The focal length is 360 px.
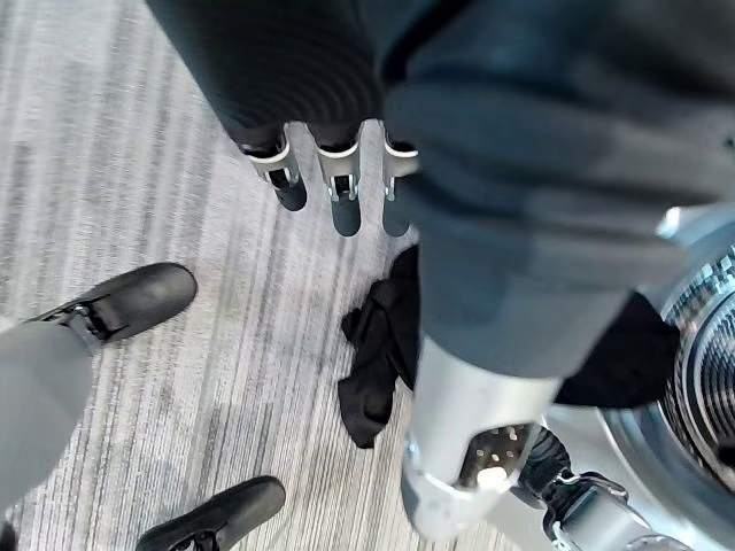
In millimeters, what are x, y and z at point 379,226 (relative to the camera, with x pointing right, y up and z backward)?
(5, 107, -552)

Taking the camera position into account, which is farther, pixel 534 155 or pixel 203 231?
pixel 203 231

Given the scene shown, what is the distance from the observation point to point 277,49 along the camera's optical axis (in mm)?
61

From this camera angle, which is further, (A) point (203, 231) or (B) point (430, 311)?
(A) point (203, 231)

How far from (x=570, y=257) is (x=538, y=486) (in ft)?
1.152

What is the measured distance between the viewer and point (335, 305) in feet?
1.703

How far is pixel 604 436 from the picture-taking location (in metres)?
0.386

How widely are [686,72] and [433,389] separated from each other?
0.255 feet

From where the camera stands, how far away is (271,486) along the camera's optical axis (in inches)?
18.58

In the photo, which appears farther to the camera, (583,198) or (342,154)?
(342,154)

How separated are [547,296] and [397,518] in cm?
66.1

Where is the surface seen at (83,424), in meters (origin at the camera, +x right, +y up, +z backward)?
(-0.310, -0.135, -0.382)

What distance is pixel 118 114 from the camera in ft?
1.213

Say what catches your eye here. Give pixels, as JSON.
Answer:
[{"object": "washer drum", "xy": [695, 379]}]

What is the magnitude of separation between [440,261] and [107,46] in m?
0.473

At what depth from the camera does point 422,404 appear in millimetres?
104

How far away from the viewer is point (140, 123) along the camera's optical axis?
0.380m

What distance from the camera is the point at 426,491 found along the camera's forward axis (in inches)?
4.63
